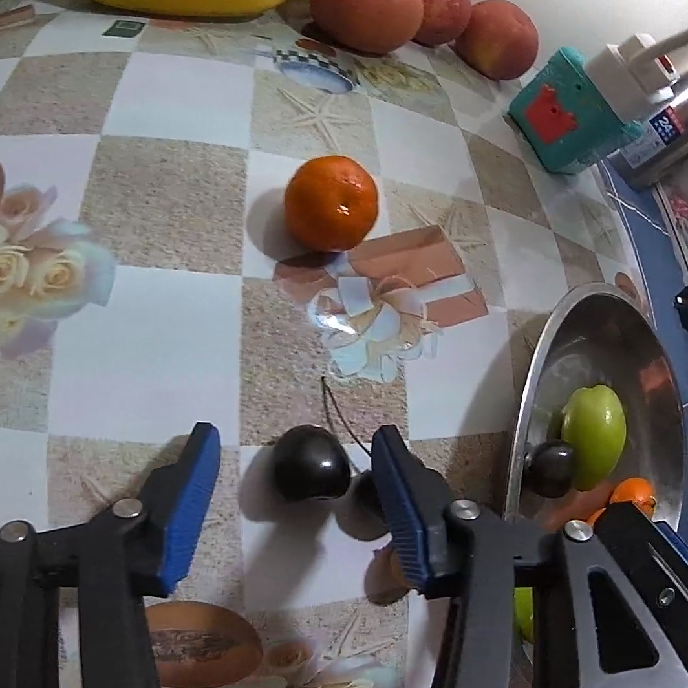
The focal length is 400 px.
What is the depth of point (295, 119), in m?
0.177
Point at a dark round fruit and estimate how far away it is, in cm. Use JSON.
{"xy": [308, 458], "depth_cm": 11.6}
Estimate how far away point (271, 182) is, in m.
0.163
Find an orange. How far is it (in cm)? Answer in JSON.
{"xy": [330, 198], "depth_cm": 13.4}
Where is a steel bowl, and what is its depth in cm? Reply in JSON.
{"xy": [595, 337], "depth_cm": 19.5}
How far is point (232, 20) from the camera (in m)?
0.192
